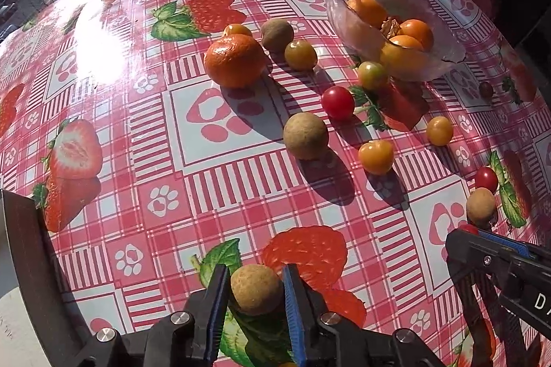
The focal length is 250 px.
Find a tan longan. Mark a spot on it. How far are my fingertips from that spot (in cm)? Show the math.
Where the fingertips would meet: pixel (255, 272), depth ≈ 13.1 cm
Tan longan: pixel (256, 289), depth ≈ 10.5 cm
Ahead = object depth − fingertip depth = 10.5 − 13.1 = -2.6 cm
Right of the fingertips ≈ 0.0 cm
Down from the fingertips ≈ 0.2 cm
Straight-line distance = √(ahead² + right² + down²) = √((-2.6)² + 0.0² + 0.2²) = 2.6 cm
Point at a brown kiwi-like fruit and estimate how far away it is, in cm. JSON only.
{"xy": [277, 35], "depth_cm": 14.4}
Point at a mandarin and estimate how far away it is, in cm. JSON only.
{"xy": [235, 60], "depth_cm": 12.6}
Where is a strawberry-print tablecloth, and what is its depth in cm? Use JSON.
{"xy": [133, 158], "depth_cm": 14.2}
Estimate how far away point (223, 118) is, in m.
0.15
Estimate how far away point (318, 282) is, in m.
0.13
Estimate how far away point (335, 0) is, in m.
0.12
